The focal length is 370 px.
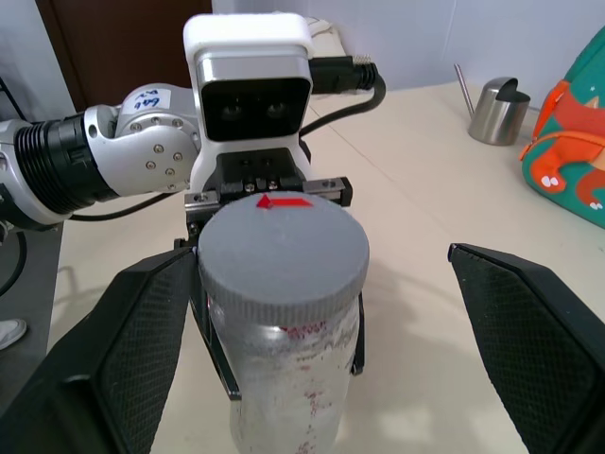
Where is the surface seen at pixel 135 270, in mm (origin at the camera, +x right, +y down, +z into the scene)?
(-33, 9, 78)

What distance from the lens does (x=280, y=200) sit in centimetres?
11.4

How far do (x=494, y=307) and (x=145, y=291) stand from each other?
74 millimetres

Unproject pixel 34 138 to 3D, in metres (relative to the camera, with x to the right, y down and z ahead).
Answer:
(-0.143, -0.047, 0.203)

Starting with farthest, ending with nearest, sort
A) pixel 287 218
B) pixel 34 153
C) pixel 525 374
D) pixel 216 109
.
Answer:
pixel 34 153, pixel 216 109, pixel 287 218, pixel 525 374

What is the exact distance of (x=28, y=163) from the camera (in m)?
0.201

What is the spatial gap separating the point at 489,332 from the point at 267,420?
0.235 ft

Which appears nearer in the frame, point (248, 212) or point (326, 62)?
point (248, 212)

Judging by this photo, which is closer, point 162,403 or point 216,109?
point 162,403

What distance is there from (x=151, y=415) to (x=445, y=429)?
0.247m

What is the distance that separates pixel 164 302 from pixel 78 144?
163mm

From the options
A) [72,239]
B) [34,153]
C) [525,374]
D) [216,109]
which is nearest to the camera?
[525,374]

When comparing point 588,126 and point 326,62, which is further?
point 588,126

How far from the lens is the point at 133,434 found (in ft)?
0.212

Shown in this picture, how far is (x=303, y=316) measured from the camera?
0.087 metres

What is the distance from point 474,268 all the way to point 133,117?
18.6 cm

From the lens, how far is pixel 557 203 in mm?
468

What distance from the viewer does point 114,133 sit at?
0.208 m

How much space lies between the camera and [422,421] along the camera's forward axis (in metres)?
0.258

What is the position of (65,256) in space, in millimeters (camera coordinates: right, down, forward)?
(-225, 31, 364)

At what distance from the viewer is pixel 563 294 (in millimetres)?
69

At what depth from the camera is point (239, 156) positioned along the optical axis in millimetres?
165
